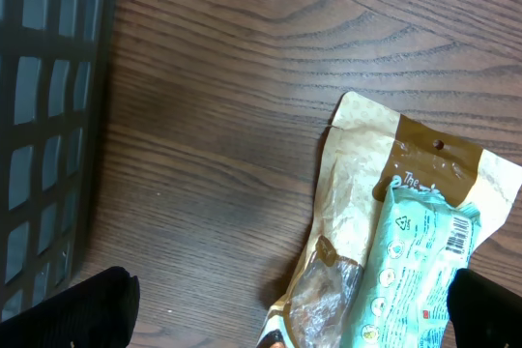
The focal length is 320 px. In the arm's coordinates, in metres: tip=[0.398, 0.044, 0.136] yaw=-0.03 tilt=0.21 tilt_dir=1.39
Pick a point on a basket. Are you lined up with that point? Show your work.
Basket: at (30, 145)
Going straight down, the gripper lands at: (275, 172)
Gap right in the picture ≈ -0.106 m
Gap up in the picture ≈ 0.035 m
Picture right, in the arm's axes = (cos(yaw), sin(yaw)) = (cos(-0.03), sin(-0.03)) = (1.000, -0.030)
Picture up, in the arm's axes = (-sin(yaw), cos(yaw)) = (0.030, 1.000)
Move = gap right × picture right + gap up × picture up = -0.106 × (1.000, -0.030) + 0.035 × (0.030, 1.000) = (-0.105, 0.038) m
New position = tip + move = (0.398, 0.044) + (-0.105, 0.038) = (0.293, 0.082) m
Distance to move = √((-0.105)² + 0.038²) = 0.112 m
Lined up (within 0.02 m)? 0.112 ≥ 0.02, so no
